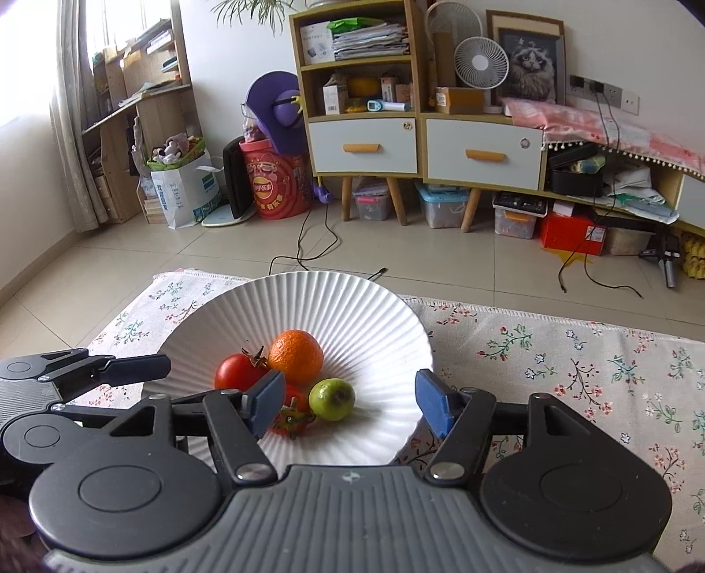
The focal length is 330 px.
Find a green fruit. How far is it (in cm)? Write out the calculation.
Pixel: (332, 399)
Edge pixels: (308, 402), (355, 398)
Size in the image = √((355 - 308)² + (402 - 398)²) = 47 px
Physical size ≈ 2.8 cm
Distance = focal length · physical size / size in the image = 330 · 2.8 / 47 = 19.7 cm
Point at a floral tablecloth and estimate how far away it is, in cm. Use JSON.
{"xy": [573, 366], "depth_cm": 21.7}
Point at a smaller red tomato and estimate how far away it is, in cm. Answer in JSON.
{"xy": [296, 412], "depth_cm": 18.5}
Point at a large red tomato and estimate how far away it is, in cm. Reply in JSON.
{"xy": [238, 371], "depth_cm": 20.4}
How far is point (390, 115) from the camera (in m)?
0.86
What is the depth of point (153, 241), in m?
1.36
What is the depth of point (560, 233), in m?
0.88
